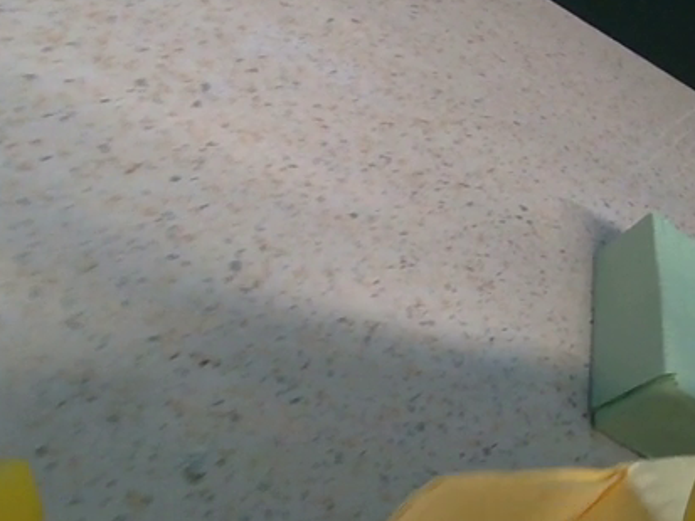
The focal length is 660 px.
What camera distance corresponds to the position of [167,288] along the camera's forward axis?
21.0 centimetres

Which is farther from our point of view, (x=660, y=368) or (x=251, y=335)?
(x=660, y=368)

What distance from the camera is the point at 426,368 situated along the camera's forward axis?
0.25 metres

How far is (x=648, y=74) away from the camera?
1.759 ft

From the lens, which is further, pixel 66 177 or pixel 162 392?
pixel 66 177

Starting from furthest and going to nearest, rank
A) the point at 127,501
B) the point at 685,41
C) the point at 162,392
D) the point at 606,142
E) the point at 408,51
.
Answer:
the point at 685,41, the point at 606,142, the point at 408,51, the point at 162,392, the point at 127,501

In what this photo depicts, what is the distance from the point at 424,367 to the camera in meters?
0.25

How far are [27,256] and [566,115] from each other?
0.34m

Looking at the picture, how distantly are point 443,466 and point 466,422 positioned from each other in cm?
2.2

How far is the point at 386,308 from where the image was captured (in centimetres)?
25.2

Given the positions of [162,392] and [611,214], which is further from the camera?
[611,214]

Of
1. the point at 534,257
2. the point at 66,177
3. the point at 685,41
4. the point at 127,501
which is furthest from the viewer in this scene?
the point at 685,41

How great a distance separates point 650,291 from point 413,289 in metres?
0.11

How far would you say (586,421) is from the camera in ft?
0.91

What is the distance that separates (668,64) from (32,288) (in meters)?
0.55

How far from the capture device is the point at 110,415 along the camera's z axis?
180mm

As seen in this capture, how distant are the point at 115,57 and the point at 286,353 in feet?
0.43

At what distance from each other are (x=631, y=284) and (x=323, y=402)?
16.8 centimetres

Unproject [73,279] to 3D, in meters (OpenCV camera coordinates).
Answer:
(-0.082, 0.006, 0.195)

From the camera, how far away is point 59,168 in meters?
0.21

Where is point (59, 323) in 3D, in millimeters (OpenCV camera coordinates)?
(-82, 18, 186)

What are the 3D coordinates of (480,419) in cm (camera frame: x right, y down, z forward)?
(5.0, 6.0, 24.7)

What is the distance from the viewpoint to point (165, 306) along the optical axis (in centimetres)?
20.6
